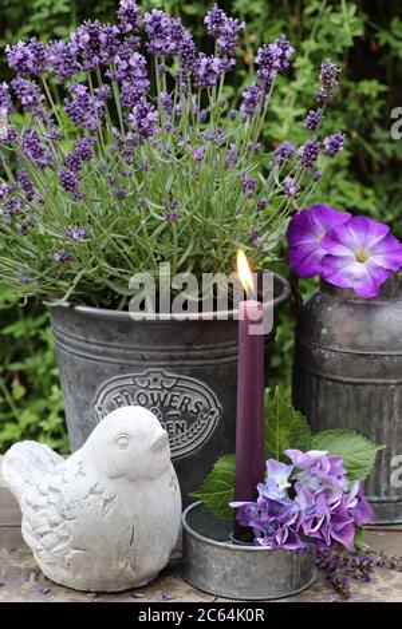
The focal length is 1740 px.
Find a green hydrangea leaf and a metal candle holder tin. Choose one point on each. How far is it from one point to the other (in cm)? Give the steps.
Green hydrangea leaf: at (284, 427), depth ≈ 147.0 cm
Metal candle holder tin: at (239, 562), depth ≈ 139.9 cm
Offset across the image ≈ 11.1 cm
Depth offset = 147.0 − 139.9 = 7.1 cm
Total distance = √(offset across the image² + depth offset²) = √(11.1² + 7.1²) = 13.2 cm
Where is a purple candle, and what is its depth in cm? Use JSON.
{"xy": [249, 395], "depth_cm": 139.5}
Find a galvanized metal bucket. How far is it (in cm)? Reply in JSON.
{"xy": [154, 378], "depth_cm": 150.7}
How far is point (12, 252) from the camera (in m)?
1.590
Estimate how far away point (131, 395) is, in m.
1.516
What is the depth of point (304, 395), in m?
1.598
